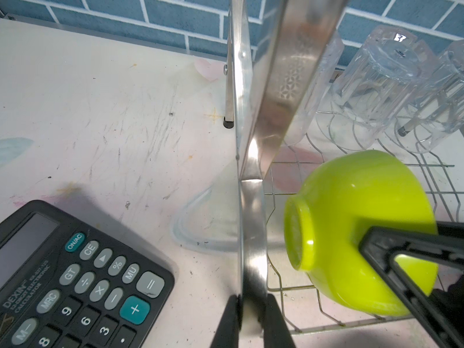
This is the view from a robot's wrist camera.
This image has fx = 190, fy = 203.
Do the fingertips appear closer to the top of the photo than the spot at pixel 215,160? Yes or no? No.
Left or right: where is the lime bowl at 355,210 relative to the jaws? Right.
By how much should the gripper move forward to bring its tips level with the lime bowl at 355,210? 19 millimeters.
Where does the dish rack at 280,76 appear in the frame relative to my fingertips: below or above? Above.
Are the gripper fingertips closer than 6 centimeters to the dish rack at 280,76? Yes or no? No.
